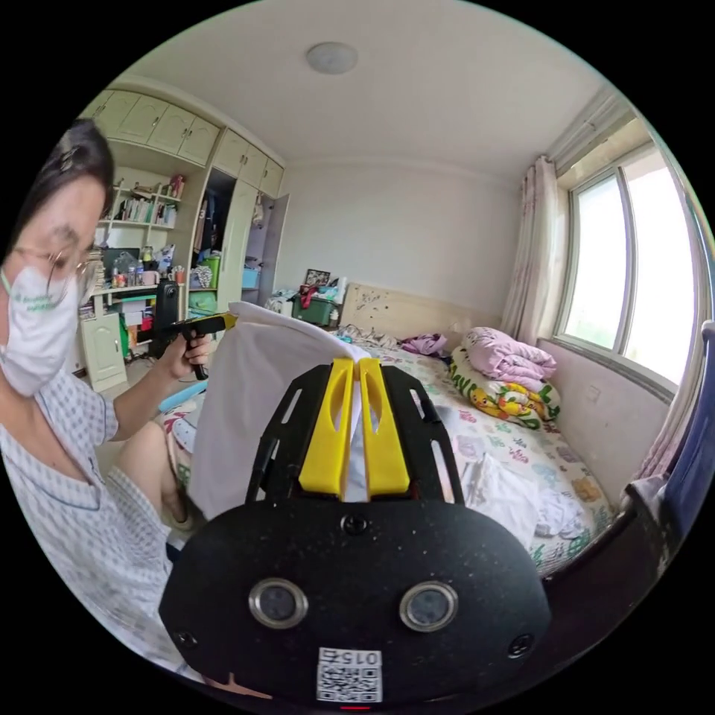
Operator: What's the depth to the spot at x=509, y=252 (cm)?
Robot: I'd say 285.5 centimetres.
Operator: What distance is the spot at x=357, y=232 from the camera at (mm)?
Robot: Estimated at 3504 millimetres.
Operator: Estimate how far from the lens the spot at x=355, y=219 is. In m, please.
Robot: Around 3.442 metres.
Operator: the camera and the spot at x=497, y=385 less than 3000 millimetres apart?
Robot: Yes
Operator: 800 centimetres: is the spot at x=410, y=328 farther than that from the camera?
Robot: No
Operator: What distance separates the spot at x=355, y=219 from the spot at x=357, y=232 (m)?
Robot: About 0.269 metres apart.
